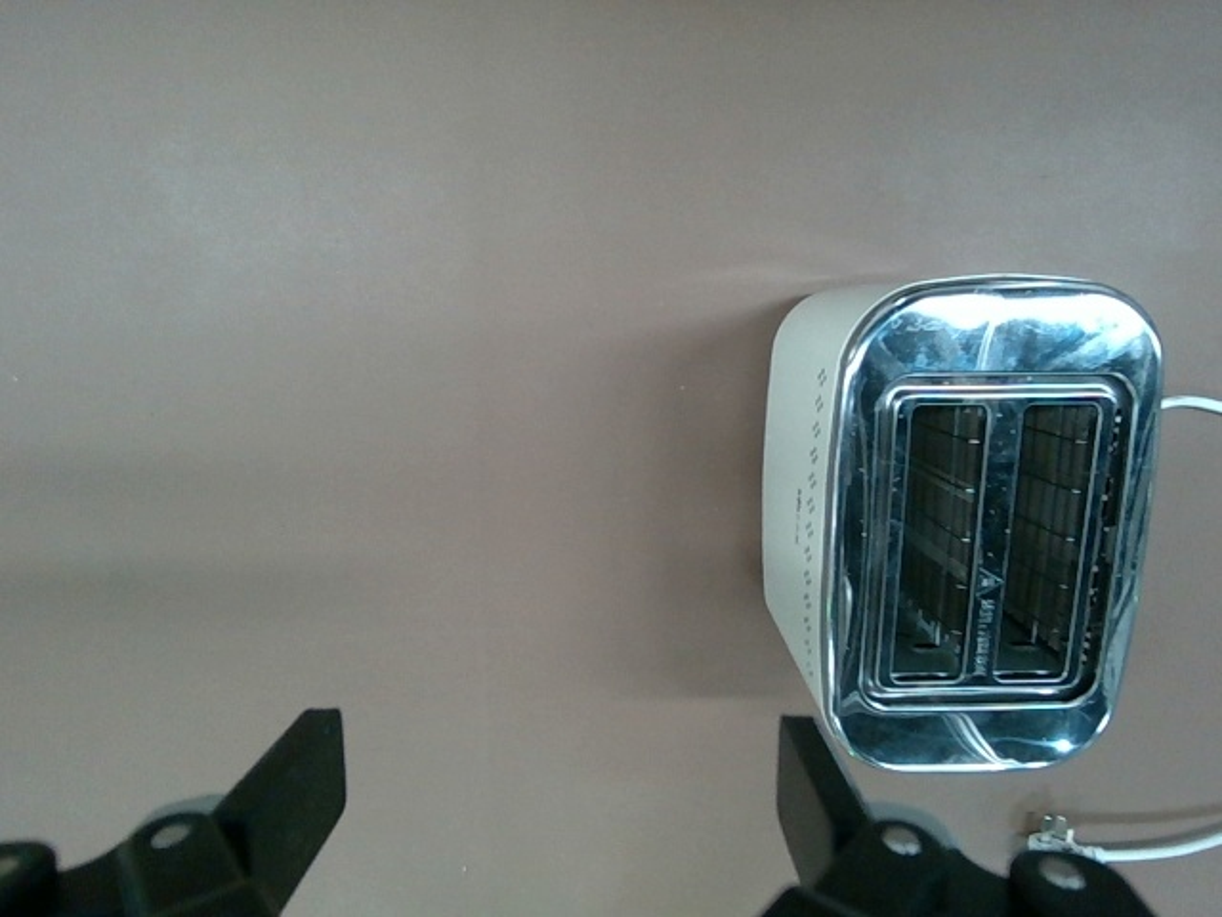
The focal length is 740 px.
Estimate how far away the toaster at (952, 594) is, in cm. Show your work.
Physical span: about 24.4 cm
Opposite edges: (942, 769), (971, 277)
Span in the image = sqrt((971 - 942)^2 + (769 - 277)^2) = 493 px
Depth = focal length * physical span / span in the image = 740 * 24.4 / 493 = 36.6 cm
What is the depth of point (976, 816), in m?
0.584
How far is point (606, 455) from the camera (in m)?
0.521
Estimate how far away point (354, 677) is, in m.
0.553
